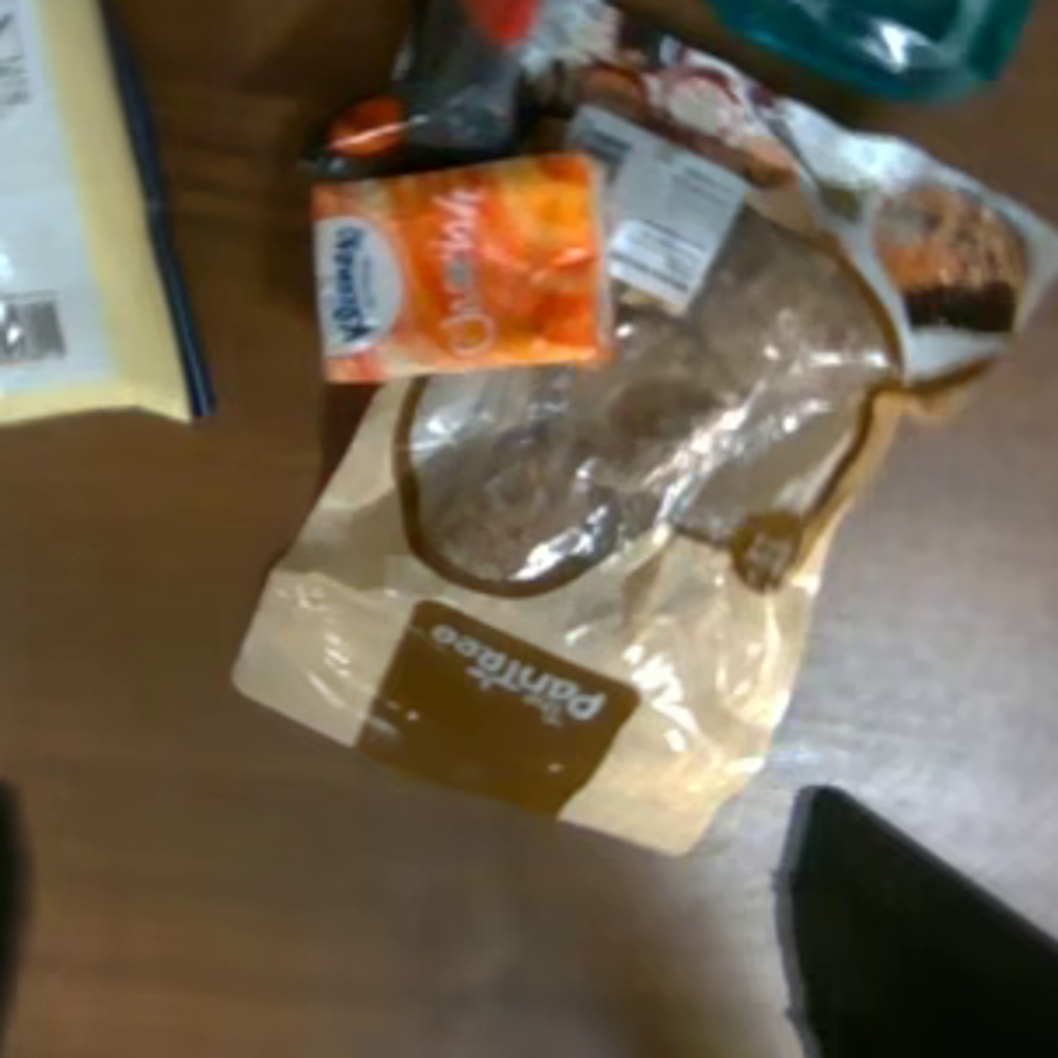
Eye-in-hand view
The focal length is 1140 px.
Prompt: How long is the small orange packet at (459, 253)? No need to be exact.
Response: 7 centimeters

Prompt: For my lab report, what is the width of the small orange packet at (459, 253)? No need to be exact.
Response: 5 centimeters

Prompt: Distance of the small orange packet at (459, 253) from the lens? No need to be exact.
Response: 29 centimeters

